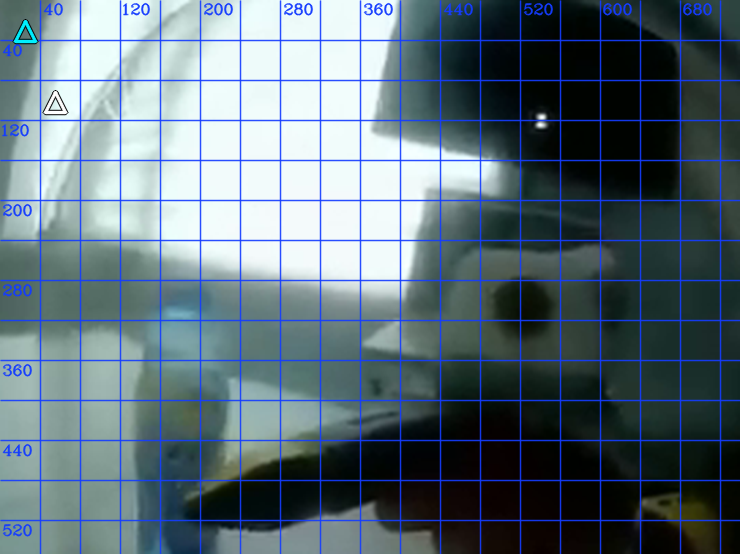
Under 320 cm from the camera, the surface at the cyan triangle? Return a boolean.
true

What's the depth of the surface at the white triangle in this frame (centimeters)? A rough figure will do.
Along the camera's viewing axis, the surface at the white triangle is 185 cm out.

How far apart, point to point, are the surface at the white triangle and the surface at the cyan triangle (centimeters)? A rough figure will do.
The 3D distance between the surface at the white triangle and the surface at the cyan triangle comes to 49 cm.

